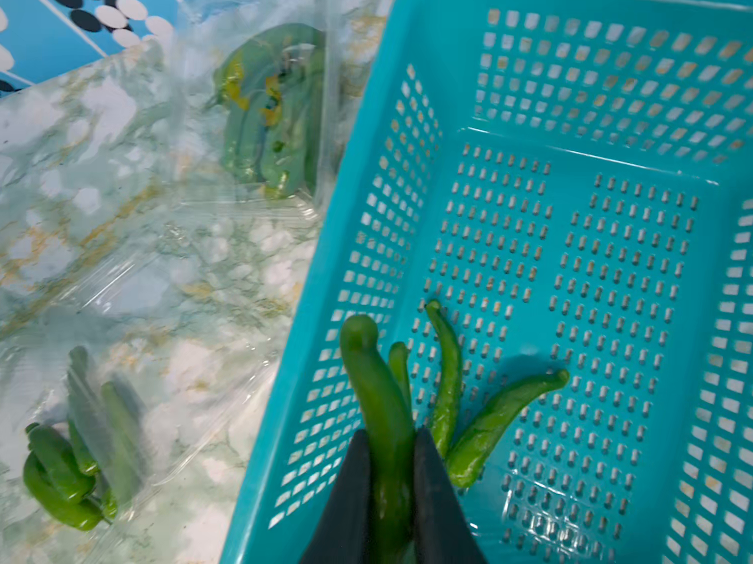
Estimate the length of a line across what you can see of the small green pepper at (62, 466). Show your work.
Real size ≈ 7.5 cm
Opposite edges: (35, 426), (83, 498)
Size in the image = sqrt((83 - 35)^2 + (498 - 426)^2) = 87 px
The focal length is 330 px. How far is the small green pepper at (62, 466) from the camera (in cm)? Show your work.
Distance from the camera = focal length * real size / size in the image = 330 * 7.5 / 87 = 28.4 cm
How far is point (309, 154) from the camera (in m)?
0.27
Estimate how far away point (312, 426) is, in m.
0.19
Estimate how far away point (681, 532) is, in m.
0.20
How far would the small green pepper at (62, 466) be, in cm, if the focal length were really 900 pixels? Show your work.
Distance from the camera = focal length * real size / size in the image = 900 * 7.5 / 87 = 77.6 cm
